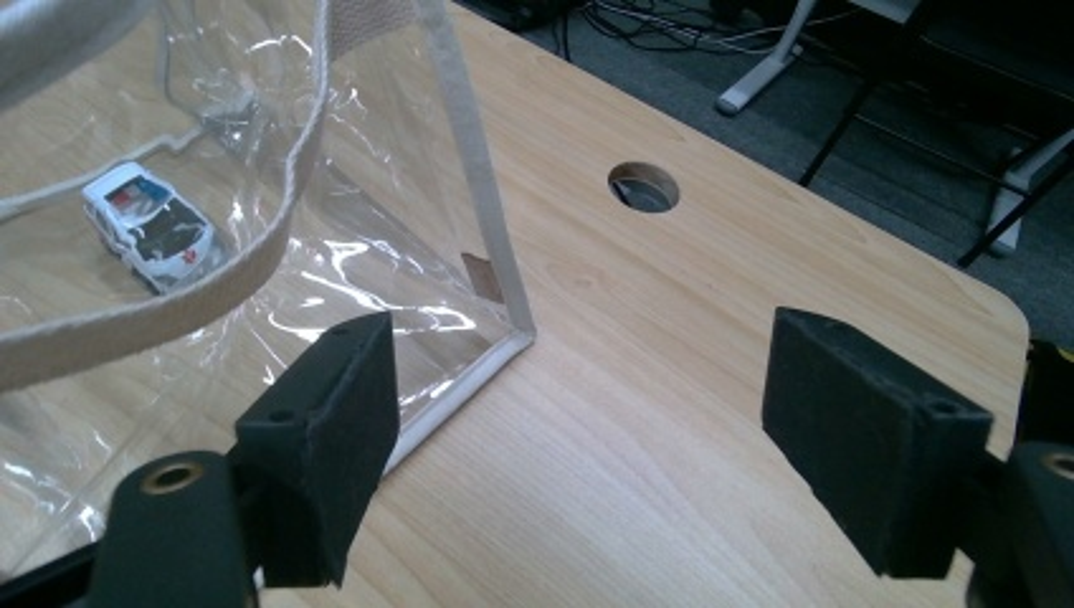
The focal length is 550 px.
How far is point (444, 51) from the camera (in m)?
0.18
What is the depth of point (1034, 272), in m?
1.33
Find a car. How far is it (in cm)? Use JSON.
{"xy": [155, 229], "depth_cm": 25.6}
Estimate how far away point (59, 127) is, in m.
0.32
